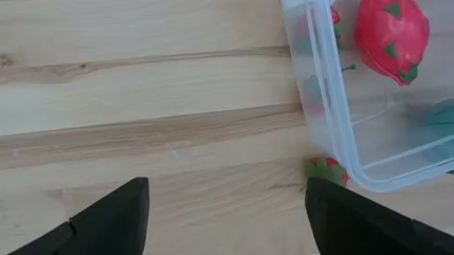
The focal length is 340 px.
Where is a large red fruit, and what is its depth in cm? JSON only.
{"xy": [393, 22], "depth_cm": 23.6}
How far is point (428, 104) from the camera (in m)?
0.307
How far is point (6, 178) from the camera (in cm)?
25.6
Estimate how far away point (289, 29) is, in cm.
27.0
